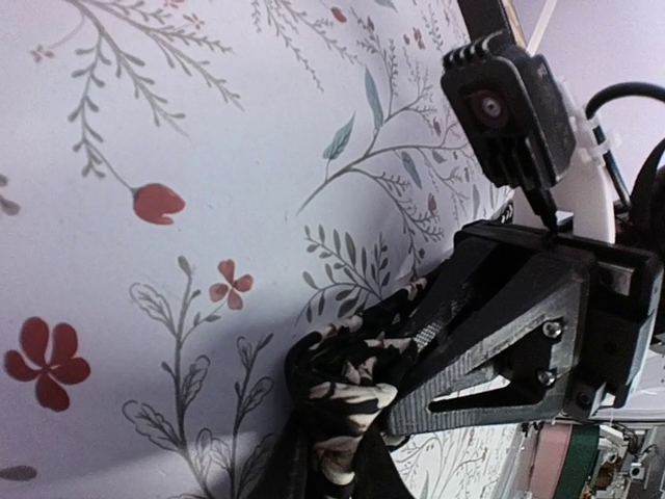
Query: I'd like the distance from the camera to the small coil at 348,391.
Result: 0.074 metres
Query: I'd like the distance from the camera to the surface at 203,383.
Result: 0.074 metres
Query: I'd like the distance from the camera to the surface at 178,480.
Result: 0.065 metres
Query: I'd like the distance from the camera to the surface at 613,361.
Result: 0.098 metres
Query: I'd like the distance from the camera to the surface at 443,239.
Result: 0.190 metres
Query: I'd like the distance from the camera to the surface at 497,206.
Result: 0.311 metres
